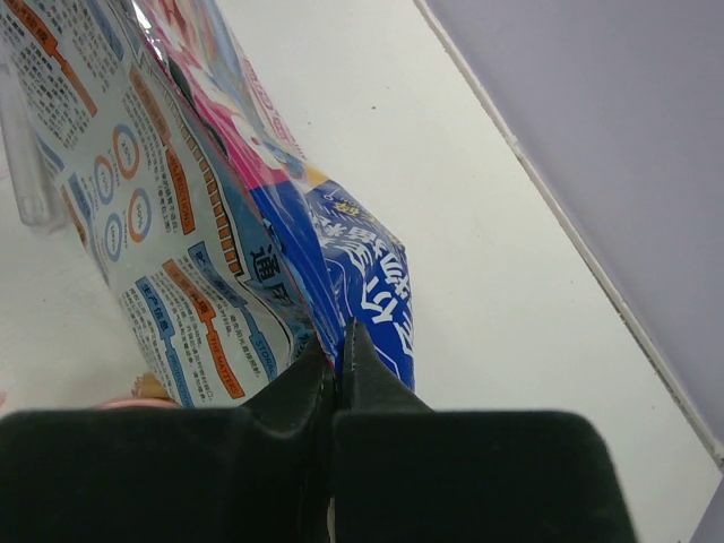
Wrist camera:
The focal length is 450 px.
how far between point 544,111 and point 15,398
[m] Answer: ~0.570 metres.
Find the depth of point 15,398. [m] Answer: ~0.318 metres.
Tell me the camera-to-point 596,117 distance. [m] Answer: ~0.468 metres.
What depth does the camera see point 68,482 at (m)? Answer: ~0.031 metres.
